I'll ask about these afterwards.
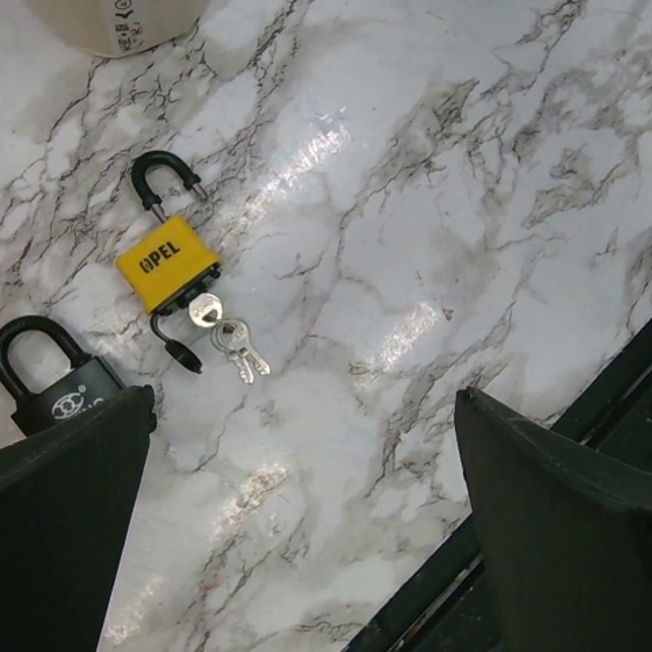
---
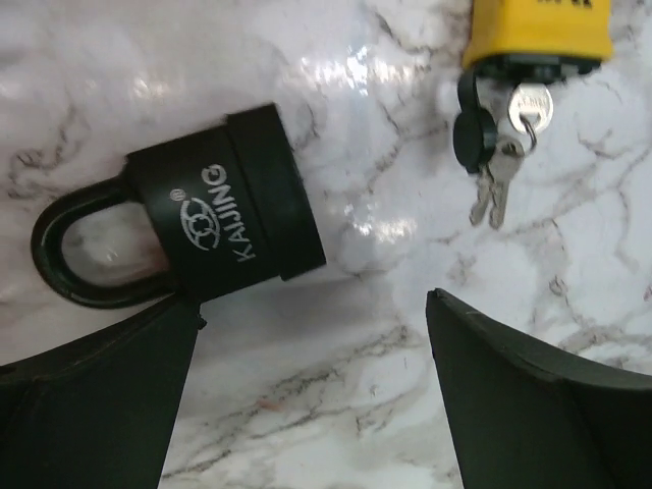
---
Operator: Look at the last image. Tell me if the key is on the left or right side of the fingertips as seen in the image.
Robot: right
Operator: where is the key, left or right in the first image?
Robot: left
